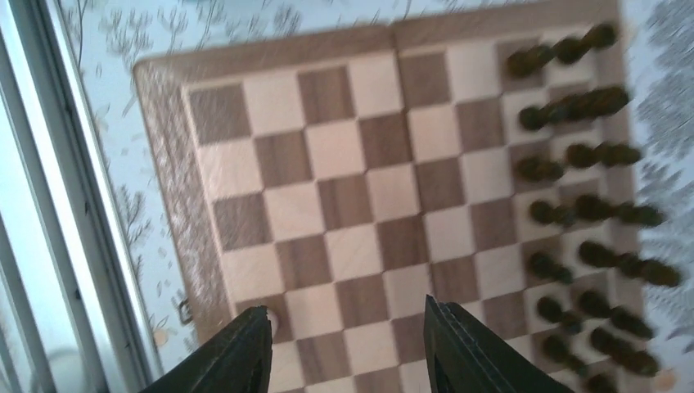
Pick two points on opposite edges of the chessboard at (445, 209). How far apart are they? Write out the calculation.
Real size ≈ 28.6 cm
Edge pixels: (175, 243), (632, 187)
Size in pixels = √((632 − 175)² + (243 − 187)²) = 460 px
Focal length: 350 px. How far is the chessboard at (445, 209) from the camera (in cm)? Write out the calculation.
Distance from the camera = focal length × real size ÷ size in pixels = 350 × 28.6 ÷ 460 = 21.8 cm
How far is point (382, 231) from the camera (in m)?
0.209
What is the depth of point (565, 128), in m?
0.215
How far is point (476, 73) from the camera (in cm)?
20.6
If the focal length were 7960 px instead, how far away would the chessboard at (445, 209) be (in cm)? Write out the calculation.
Distance from the camera = focal length × real size ÷ size in pixels = 7960 × 28.6 ÷ 460 = 494.9 cm
